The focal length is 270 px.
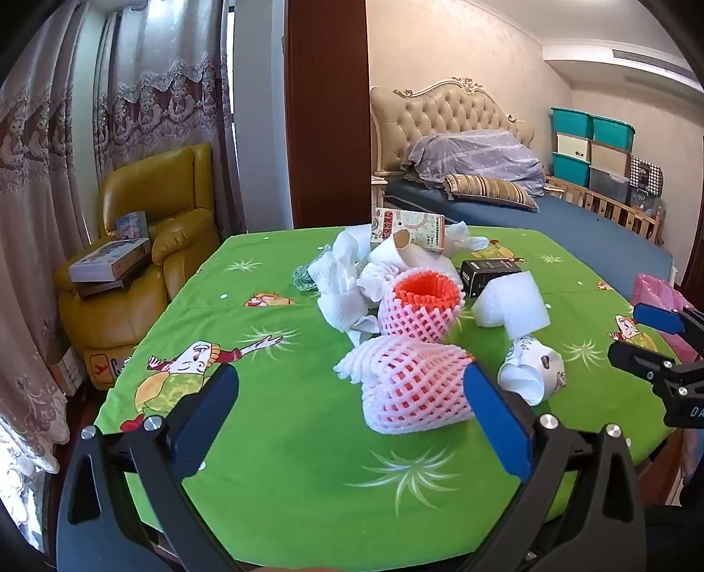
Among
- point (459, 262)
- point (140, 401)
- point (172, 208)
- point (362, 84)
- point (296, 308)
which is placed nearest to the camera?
point (140, 401)

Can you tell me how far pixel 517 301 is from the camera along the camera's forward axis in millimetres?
222

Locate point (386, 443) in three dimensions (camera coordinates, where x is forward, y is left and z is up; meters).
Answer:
(0.187, -0.027, -0.121)

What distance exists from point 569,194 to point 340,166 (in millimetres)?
3264

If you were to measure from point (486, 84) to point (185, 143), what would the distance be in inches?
107.08

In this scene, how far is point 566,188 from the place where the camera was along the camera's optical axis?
2426mm

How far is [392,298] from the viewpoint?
0.787ft

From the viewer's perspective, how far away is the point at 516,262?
0.437 m

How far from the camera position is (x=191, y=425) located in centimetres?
6.9

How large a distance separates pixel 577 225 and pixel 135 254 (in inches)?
89.53

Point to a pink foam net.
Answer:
(412, 387)

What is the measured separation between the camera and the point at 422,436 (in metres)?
0.189

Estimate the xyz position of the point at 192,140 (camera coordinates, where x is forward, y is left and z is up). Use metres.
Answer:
(1.361, 1.050, 0.977)

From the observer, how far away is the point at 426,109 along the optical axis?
1788 millimetres

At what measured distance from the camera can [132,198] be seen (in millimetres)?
1126

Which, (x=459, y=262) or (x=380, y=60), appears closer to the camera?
(x=459, y=262)

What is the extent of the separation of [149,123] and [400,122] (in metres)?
1.851

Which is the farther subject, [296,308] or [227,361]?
[296,308]
